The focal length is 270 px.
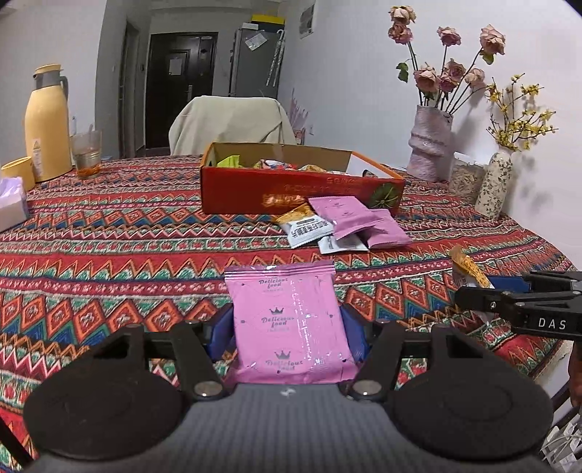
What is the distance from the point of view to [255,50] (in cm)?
246.0

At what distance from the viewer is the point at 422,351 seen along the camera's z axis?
0.281 ft

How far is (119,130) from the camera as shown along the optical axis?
2.819 metres

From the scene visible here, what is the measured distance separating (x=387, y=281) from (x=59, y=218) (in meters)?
0.476

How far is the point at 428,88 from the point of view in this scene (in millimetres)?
551

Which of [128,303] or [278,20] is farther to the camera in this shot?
[278,20]

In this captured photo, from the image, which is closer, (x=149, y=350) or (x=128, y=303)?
(x=149, y=350)

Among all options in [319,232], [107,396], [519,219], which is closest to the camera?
[107,396]

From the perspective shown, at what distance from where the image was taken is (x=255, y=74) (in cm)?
261.7

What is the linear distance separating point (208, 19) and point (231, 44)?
25.26 inches

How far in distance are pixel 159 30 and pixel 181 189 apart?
4745 millimetres

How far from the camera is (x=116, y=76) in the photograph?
7.505 ft

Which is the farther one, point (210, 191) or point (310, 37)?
point (310, 37)

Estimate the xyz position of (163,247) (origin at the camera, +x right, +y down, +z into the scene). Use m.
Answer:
(-0.143, 0.006, 0.285)

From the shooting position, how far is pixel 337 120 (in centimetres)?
157.1

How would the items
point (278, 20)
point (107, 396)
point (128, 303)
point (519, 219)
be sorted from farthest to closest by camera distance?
point (278, 20) > point (519, 219) > point (128, 303) > point (107, 396)

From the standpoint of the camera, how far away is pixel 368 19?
1065 millimetres

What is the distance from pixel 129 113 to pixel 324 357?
4296 mm

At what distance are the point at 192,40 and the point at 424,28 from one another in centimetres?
426.6

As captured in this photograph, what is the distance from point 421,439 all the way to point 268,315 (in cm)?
10.4

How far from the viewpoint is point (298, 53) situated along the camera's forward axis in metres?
2.086

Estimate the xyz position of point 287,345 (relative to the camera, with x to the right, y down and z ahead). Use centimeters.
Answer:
(-0.1, 4.9, 12.4)

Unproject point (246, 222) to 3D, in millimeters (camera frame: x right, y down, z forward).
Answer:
(-57, -27, 364)
